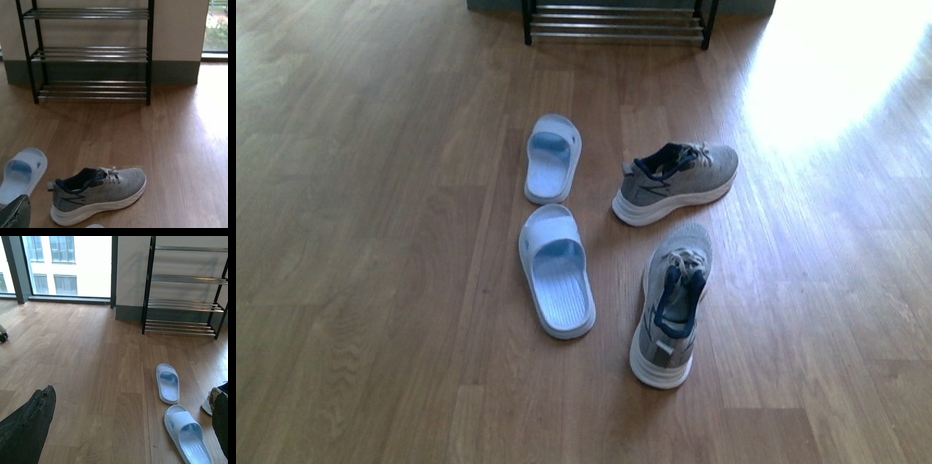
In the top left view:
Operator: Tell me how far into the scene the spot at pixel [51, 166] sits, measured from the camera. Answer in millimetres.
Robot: 883 mm.
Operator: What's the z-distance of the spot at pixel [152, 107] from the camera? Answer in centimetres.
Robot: 119 cm.
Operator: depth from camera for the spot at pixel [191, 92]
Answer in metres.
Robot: 1.30 m.
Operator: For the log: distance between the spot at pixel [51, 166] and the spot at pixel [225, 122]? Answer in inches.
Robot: 25 in.
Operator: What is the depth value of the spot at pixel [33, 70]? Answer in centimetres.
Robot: 141 cm.
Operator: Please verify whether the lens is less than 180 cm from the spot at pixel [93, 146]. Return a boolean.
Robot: True
